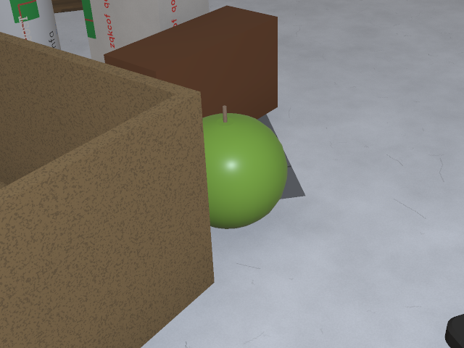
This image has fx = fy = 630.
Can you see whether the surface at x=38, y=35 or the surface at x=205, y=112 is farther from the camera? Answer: the surface at x=38, y=35
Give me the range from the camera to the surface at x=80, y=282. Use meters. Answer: 0.271 metres
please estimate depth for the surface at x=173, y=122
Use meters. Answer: 0.289 metres
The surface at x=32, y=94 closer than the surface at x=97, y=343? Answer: no
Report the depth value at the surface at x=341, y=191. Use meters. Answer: 0.436 metres
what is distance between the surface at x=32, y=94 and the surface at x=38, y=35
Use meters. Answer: 0.208 metres
